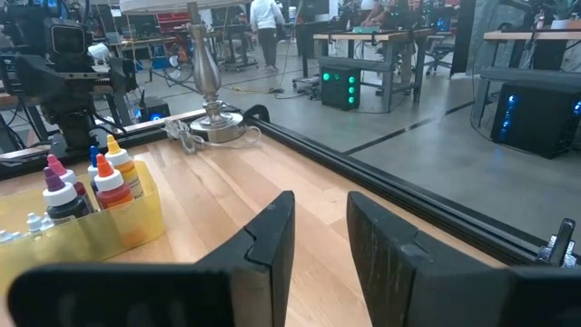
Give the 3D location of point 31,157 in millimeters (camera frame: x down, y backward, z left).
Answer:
(-13, -633, 561)

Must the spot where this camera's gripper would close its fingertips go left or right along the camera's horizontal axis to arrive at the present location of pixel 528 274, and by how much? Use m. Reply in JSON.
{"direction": "right", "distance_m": 0.019}

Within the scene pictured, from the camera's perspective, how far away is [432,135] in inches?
123.52

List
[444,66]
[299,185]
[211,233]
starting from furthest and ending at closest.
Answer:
[444,66] > [299,185] > [211,233]

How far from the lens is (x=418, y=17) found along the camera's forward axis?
12.317 ft

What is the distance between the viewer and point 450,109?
12.702 ft

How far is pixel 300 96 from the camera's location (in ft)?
15.867

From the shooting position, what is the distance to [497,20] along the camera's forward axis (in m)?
3.309

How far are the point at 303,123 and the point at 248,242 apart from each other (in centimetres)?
369.5

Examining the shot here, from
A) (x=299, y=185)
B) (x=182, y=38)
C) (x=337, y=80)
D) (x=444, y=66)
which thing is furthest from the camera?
(x=444, y=66)

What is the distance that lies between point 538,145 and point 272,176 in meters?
3.168

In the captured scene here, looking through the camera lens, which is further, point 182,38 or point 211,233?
point 182,38

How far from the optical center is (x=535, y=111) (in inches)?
102.94

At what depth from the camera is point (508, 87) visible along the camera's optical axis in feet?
9.079

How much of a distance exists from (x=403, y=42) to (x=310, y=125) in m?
1.675

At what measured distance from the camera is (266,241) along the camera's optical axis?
71 mm

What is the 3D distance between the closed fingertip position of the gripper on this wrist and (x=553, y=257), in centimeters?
30.5

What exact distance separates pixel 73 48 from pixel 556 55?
3.942 metres

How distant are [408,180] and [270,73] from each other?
366.4cm

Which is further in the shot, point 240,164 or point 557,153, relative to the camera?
point 557,153

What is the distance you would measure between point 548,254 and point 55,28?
720 millimetres

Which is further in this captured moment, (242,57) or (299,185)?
(242,57)

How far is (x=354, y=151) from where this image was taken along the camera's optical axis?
114.58 inches

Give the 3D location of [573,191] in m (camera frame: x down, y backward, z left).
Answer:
(0.199, -2.079, -2.039)

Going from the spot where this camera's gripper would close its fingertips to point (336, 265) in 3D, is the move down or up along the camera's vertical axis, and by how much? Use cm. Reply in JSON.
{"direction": "down", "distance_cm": 9.3}

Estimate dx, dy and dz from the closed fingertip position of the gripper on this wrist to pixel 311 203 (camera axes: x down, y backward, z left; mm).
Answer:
(41, -319, -23)

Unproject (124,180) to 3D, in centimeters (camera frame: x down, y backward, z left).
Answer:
(2.2, -37.4, 21.0)
